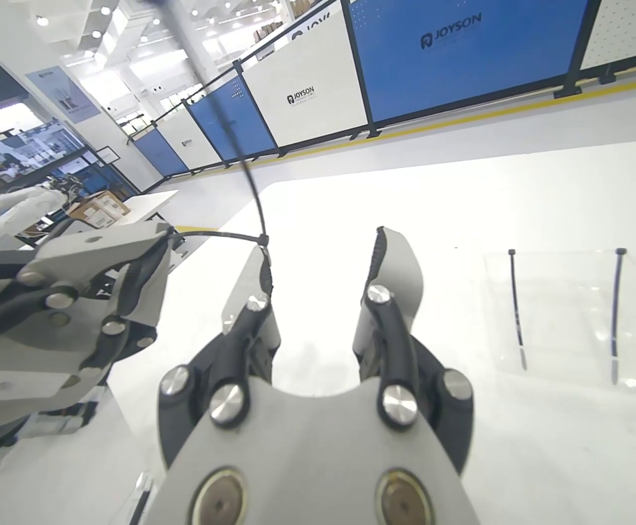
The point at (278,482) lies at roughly 4.7 centimeters from the camera.
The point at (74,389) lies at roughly 12.1 centimeters from the camera.
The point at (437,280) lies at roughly 26.8 centimeters from the camera.
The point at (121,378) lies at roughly 33.3 centimeters from the camera.
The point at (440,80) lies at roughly 161.7 centimeters from the camera.
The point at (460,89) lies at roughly 161.0 centimeters from the camera.
